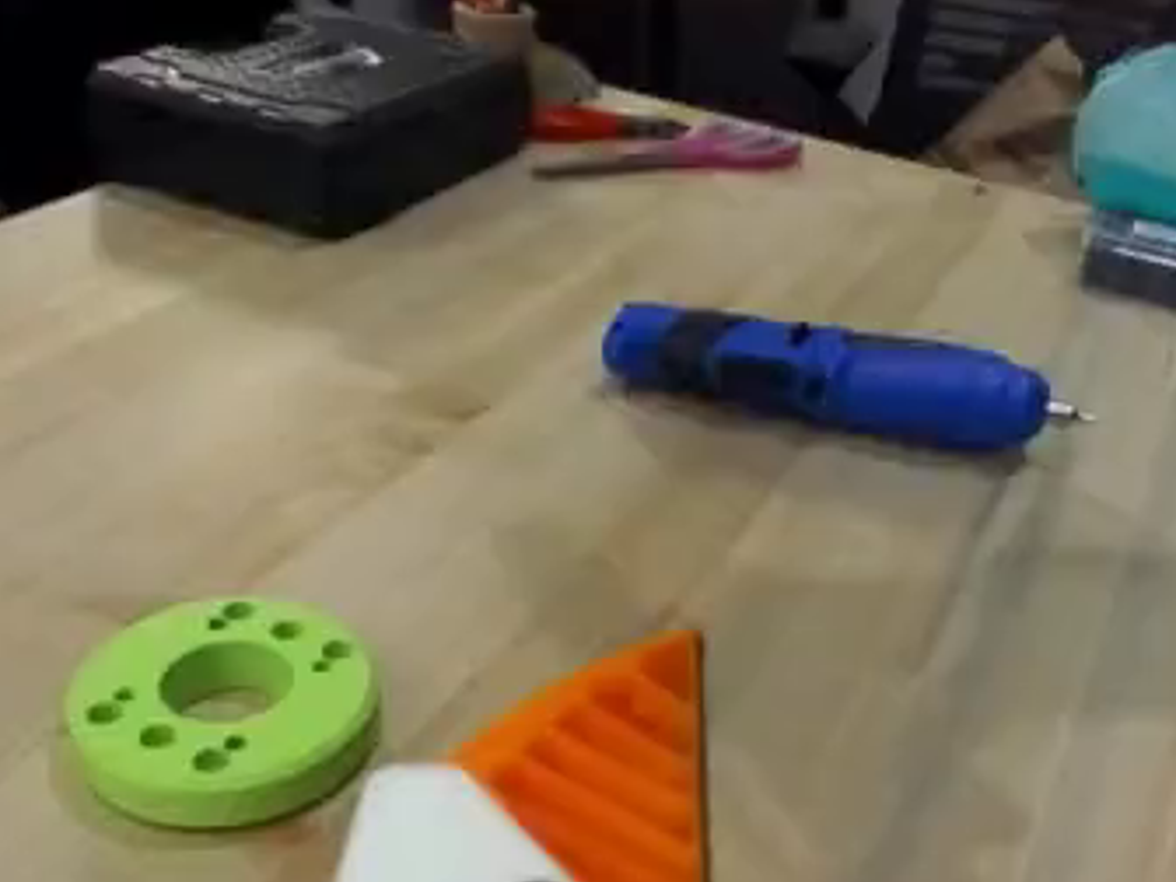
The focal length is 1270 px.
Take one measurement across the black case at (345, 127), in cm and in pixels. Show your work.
Physical size ≈ 26.1 cm
Endpoints: (92, 127), (526, 127)
Size in the image = 526 - 92 = 434 px
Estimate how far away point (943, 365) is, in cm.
56.3
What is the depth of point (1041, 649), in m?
0.481
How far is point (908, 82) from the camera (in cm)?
186.4
